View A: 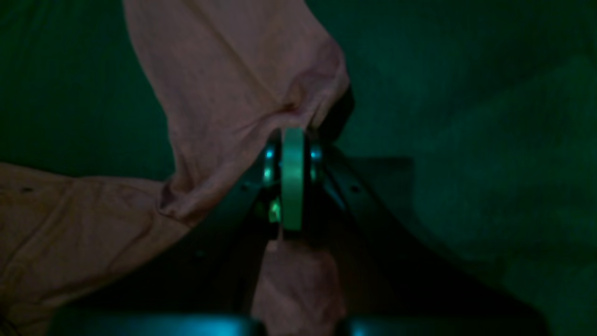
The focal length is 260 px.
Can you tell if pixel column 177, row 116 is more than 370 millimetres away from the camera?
no
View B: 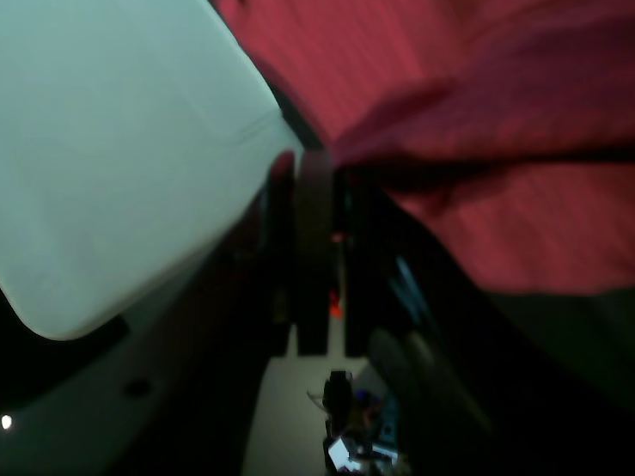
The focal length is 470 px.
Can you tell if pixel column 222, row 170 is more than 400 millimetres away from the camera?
yes
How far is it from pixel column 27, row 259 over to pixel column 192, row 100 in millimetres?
approx. 311 millimetres
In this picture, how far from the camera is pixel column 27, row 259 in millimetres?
approx. 642 millimetres
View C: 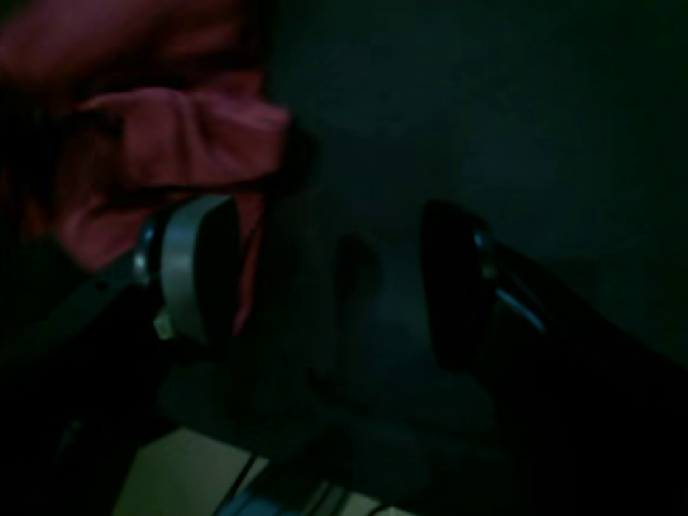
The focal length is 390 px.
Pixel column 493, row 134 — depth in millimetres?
approx. 162 millimetres
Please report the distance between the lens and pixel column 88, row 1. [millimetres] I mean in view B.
approx. 686 millimetres
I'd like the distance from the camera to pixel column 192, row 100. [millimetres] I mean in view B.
approx. 669 millimetres
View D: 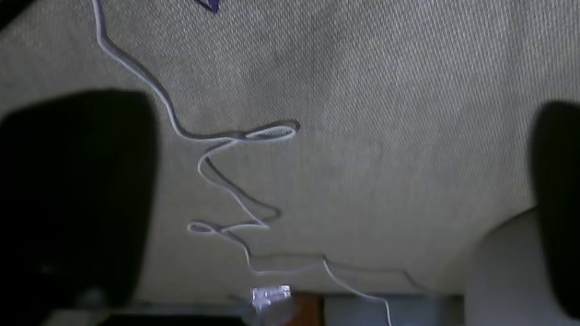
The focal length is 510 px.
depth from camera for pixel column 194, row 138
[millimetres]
approx. 953 millimetres
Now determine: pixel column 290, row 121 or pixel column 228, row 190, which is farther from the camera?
pixel column 228, row 190
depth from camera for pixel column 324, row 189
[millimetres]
approx. 1077 millimetres
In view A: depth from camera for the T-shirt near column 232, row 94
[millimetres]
approx. 166 millimetres
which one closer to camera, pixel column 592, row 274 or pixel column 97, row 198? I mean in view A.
pixel column 592, row 274
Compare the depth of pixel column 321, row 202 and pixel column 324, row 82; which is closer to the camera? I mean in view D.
pixel column 324, row 82
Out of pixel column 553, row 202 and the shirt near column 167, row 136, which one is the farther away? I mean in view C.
the shirt near column 167, row 136
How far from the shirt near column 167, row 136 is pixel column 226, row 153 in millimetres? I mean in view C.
approx. 32 millimetres
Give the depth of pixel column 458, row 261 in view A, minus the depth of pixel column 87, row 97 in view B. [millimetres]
-512 millimetres
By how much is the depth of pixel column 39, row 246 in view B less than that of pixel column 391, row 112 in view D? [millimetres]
231 millimetres
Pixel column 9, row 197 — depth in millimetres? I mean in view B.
approx. 654 millimetres
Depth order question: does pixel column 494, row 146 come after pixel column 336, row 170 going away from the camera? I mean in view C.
no
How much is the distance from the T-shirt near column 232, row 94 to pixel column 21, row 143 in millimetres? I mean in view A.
approx. 229 millimetres
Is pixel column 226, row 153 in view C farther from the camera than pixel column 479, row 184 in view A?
yes
